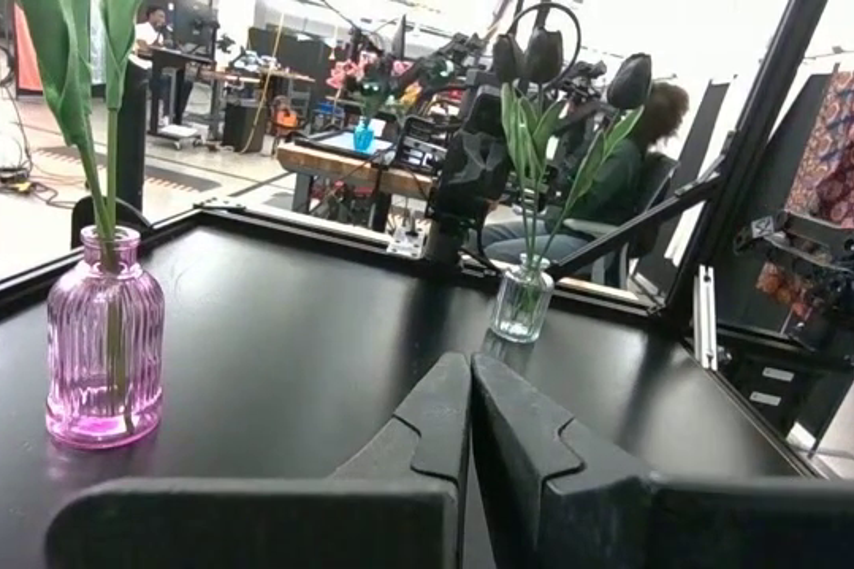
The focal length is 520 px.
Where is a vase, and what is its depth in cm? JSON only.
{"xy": [103, 301], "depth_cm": 28.4}
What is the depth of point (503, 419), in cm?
7.7
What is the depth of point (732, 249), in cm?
74.1
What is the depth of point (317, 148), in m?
1.842
